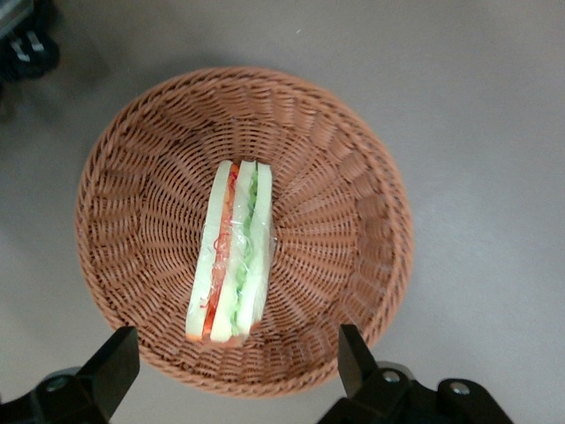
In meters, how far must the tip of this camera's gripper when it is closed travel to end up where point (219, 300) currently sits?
0.079

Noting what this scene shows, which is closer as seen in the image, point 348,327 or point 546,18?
point 348,327

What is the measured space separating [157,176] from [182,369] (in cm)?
18.5

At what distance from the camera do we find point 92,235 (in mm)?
307

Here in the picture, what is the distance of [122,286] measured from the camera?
32.9cm

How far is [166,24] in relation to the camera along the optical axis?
12.18 inches

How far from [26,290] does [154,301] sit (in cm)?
16.0

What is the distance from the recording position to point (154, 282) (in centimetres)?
35.2

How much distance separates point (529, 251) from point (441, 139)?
137 mm

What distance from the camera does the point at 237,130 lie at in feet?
1.012

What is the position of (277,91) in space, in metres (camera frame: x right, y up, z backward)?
(-0.006, 0.096, -0.262)

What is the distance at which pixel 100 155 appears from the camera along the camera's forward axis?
0.283m

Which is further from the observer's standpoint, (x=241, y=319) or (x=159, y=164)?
(x=159, y=164)

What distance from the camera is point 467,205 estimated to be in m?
0.319

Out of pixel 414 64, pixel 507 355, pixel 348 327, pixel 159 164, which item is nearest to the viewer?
pixel 348 327

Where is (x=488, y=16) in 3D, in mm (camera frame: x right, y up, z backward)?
(171, 168, -286)

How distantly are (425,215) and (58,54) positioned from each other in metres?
0.379

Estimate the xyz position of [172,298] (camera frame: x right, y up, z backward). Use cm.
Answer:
(-11.7, -8.5, -35.4)

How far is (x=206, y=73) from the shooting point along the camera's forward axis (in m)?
0.262

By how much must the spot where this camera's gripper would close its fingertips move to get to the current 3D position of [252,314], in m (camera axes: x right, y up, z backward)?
(-0.010, -0.016, -0.075)

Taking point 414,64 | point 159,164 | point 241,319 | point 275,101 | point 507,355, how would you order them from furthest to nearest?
point 507,355
point 159,164
point 414,64
point 275,101
point 241,319

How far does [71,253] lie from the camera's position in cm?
36.5

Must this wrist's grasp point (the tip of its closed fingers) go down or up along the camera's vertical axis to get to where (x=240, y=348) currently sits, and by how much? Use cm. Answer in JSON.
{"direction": "down", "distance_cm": 8.1}

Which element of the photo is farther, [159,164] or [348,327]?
[159,164]

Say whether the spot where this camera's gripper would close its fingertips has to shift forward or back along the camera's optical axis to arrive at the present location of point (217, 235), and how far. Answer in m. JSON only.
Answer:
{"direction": "forward", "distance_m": 0.095}

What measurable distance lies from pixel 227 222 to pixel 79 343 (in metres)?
0.266

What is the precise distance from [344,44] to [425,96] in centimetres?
8.5
